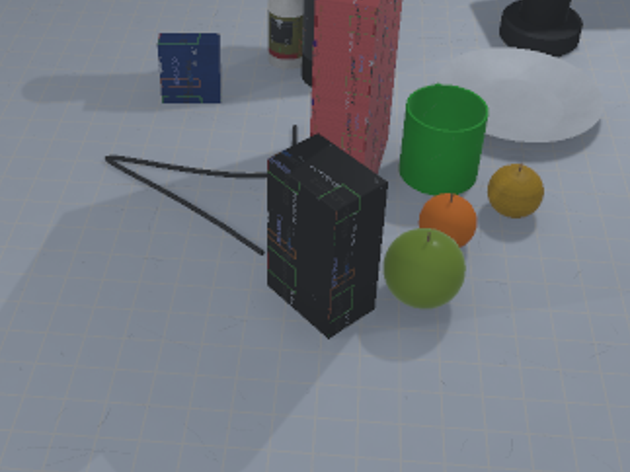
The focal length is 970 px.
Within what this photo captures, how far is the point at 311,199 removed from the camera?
2.787 feet

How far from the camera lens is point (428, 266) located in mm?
921

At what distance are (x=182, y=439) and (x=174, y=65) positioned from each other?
509 millimetres

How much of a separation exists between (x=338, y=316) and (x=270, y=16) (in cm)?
48.6

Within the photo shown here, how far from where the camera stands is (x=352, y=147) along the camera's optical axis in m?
0.95

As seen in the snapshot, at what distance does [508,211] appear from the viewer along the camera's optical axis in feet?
3.45

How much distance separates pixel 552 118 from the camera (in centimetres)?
121.2

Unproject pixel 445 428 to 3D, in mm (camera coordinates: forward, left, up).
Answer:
(868, -115, -169)

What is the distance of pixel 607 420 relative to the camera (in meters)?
0.88

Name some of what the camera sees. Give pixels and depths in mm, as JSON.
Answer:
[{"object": "box", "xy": [190, 67], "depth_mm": 1179}, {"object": "plate", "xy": [527, 92], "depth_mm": 1252}]

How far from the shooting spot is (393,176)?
1.12 m

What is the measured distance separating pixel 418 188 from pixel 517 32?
0.34m

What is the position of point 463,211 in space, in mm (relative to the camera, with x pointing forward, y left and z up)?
(1002, -152, 25)

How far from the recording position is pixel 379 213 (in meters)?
0.88
